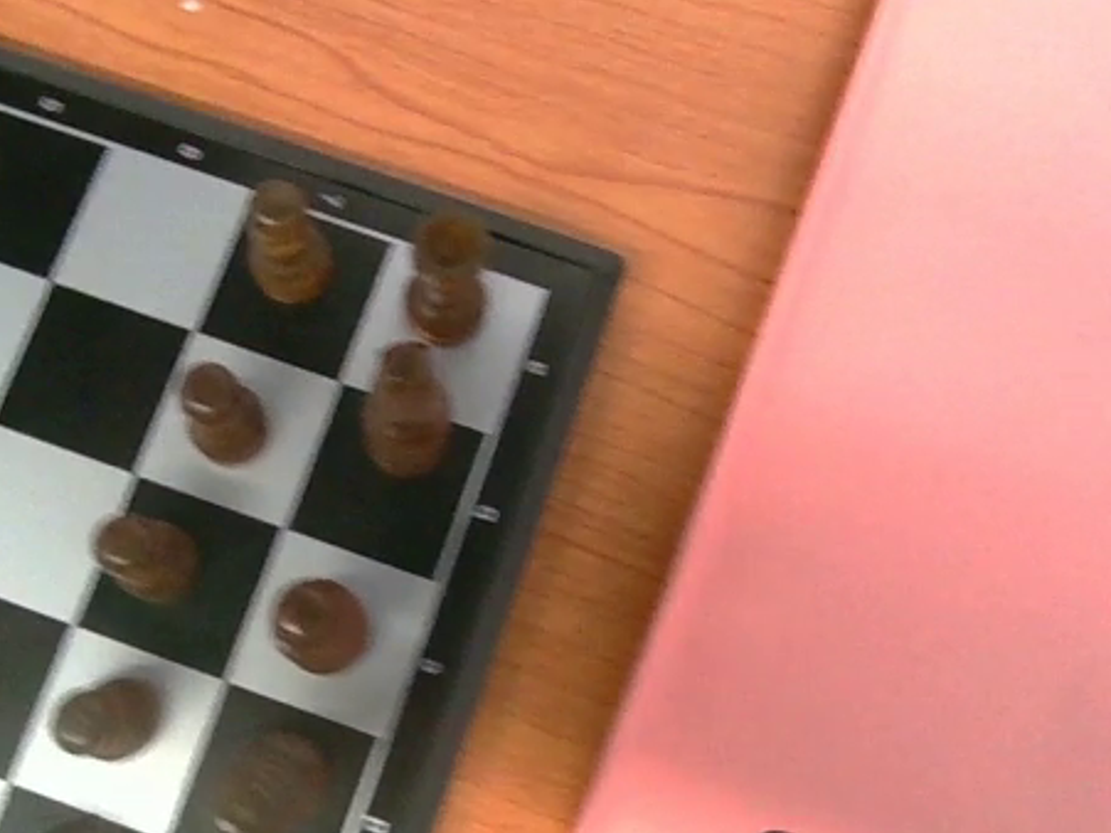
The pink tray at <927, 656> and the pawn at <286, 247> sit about 0.155 m from each other.
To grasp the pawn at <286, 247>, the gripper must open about 0.015 m.
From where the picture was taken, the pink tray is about 0.202 m away.
